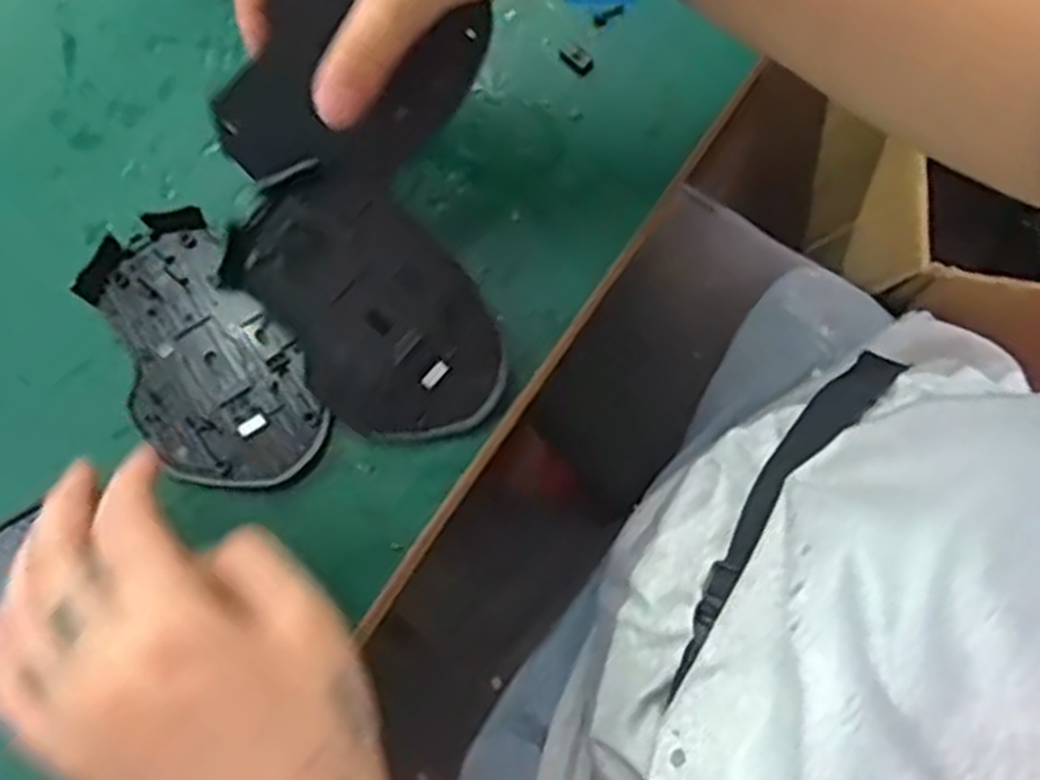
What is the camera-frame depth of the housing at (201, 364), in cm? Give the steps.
Edge pixels: (142, 214), (290, 480)
Real span across the line of sight ≈ 12.0 cm
Span in pixels = sqrt((290 - 142)^2 + (480 - 214)^2) = 304 px
Focal length ≈ 960 px
Distance = focal length * real span / span in pixels = 960 * 12.0 / 304 = 37.9 cm
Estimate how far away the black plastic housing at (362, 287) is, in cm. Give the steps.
Edge pixels: (270, 186), (468, 430)
Real span across the line of sight ≈ 12.3 cm
Span in pixels = sqrt((468 - 270)^2 + (430 - 186)^2) = 314 px
Distance = focal length * real span / span in pixels = 960 * 12.3 / 314 = 37.6 cm
